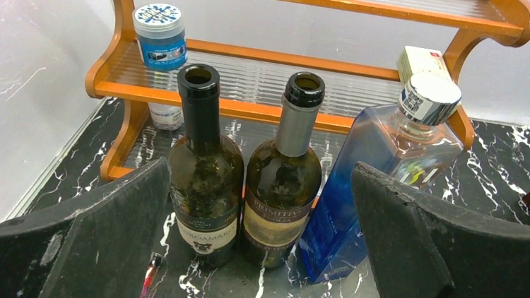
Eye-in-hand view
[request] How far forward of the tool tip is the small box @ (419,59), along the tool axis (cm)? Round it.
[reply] 28 centimeters.
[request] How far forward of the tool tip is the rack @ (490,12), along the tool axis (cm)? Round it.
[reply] 25 centimeters.
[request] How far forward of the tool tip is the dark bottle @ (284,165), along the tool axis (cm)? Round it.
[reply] 7 centimeters.
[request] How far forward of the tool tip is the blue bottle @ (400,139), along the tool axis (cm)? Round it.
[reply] 5 centimeters.
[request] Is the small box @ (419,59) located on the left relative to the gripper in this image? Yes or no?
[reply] No.
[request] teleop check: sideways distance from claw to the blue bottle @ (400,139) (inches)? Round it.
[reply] Right by 4 inches.
